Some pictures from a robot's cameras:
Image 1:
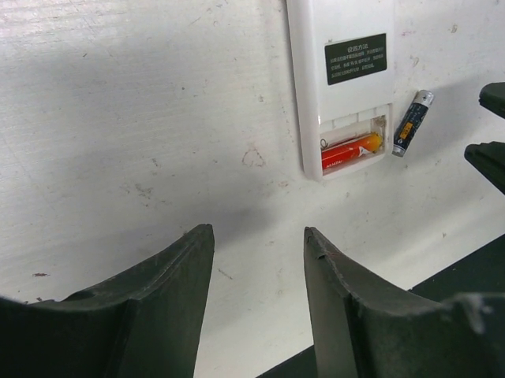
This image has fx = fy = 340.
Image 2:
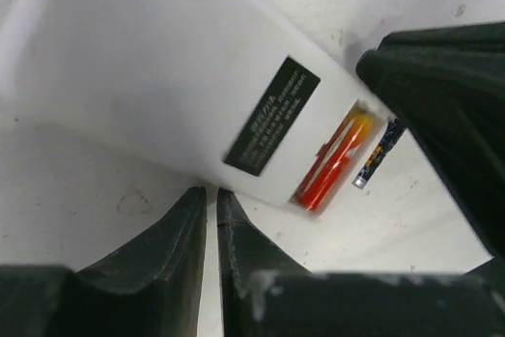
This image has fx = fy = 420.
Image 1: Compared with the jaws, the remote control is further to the right in the image.
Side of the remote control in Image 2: left.
